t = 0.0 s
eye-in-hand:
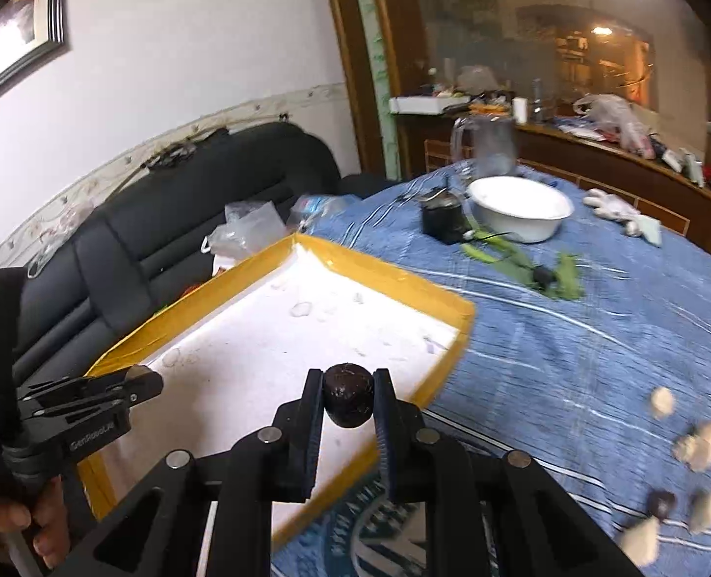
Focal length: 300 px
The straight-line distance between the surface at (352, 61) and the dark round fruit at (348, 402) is 139.7 centimetres.
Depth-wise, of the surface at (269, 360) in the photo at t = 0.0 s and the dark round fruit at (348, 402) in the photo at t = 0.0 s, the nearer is the dark round fruit at (348, 402) in the photo at t = 0.0 s.
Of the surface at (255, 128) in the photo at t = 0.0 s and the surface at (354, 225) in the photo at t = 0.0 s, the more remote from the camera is the surface at (255, 128) in the photo at t = 0.0 s.
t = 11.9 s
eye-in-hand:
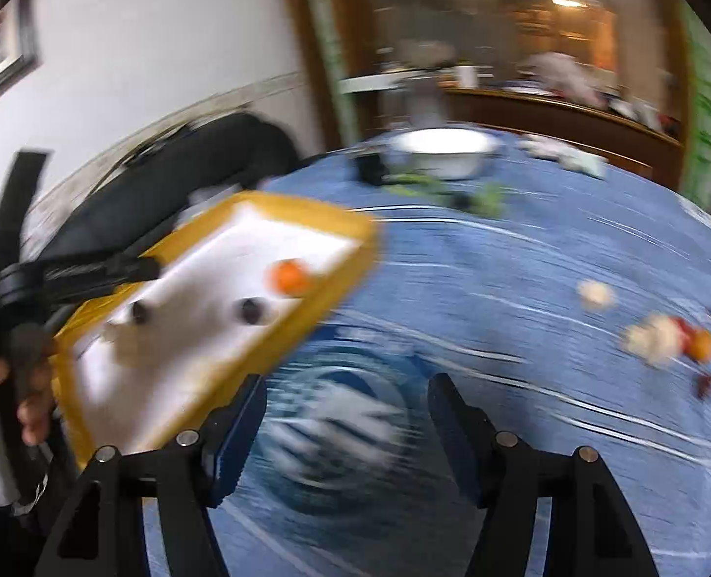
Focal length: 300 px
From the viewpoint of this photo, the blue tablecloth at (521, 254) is 24.1 centimetres away.
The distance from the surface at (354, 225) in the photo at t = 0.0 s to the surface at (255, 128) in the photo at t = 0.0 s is 87.9 centimetres.
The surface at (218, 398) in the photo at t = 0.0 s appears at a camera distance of 22.5 centimetres.
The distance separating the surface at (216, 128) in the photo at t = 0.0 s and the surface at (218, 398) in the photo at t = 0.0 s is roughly 118.0 centimetres.
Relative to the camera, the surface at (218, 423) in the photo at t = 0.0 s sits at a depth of 20.6 centimetres.
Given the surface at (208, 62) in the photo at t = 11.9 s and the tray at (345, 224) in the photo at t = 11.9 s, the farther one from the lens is the surface at (208, 62) in the photo at t = 11.9 s.
